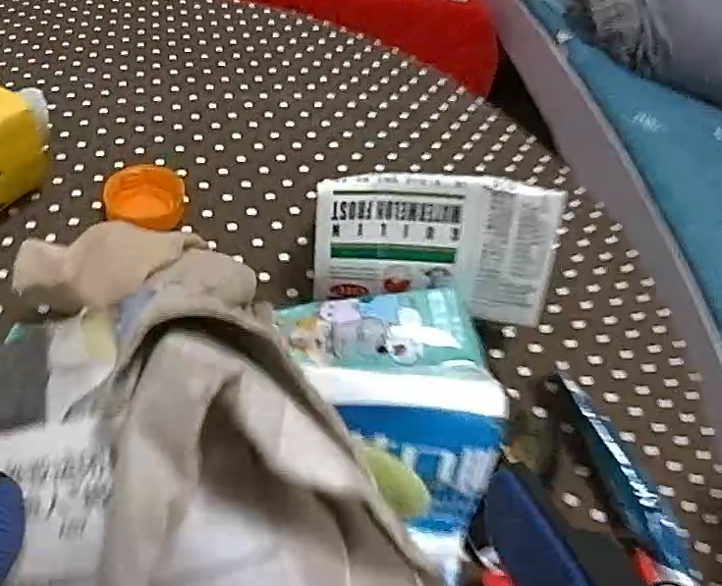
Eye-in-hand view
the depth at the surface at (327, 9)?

About 1283 mm from the camera.

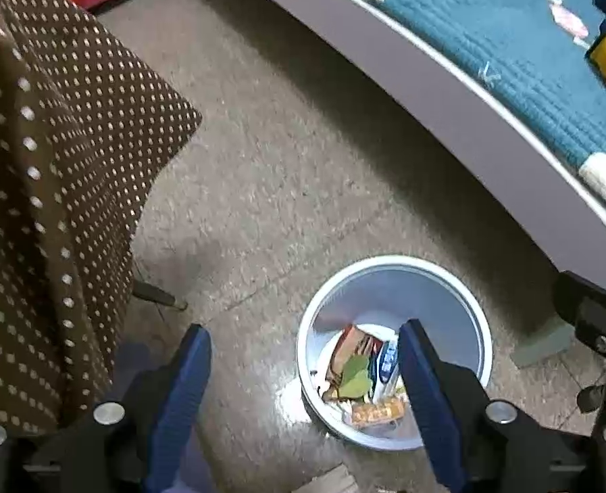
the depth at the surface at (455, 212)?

About 860 mm from the camera.

